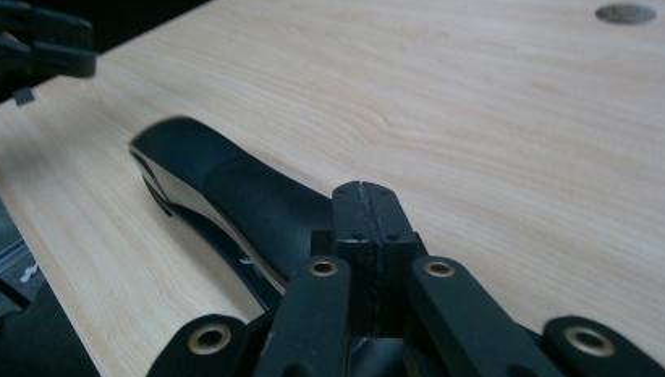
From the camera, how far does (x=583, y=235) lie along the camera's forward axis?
0.645 ft

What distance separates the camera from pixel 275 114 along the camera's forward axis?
32.7 cm

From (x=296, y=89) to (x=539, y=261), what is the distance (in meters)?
0.258

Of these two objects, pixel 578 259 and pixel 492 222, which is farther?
pixel 492 222

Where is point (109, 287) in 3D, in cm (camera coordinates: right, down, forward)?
(-14.3, 6.3, 22.3)

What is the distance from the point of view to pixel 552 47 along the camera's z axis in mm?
331

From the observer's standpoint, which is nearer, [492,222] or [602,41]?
[492,222]

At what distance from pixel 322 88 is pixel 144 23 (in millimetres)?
422

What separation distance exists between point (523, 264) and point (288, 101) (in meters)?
0.243

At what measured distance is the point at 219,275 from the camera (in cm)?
21.6

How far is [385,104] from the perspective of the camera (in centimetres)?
31.1

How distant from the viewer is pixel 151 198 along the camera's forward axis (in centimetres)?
27.5

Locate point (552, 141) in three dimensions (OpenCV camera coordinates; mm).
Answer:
(156, -33, 249)

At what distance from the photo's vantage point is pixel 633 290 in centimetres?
17.3

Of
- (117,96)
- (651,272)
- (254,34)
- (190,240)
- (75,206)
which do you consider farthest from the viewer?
(254,34)

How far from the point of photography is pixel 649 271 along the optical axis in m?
0.178

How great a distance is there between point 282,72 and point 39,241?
0.264m

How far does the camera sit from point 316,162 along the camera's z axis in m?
0.273

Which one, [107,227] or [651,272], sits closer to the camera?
[651,272]

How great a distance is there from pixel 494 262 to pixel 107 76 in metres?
0.491

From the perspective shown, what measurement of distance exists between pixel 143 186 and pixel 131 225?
0.135 feet

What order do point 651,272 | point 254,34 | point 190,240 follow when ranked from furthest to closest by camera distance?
point 254,34 > point 190,240 > point 651,272

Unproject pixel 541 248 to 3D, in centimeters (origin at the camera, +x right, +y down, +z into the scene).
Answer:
(11.7, 3.3, 19.6)
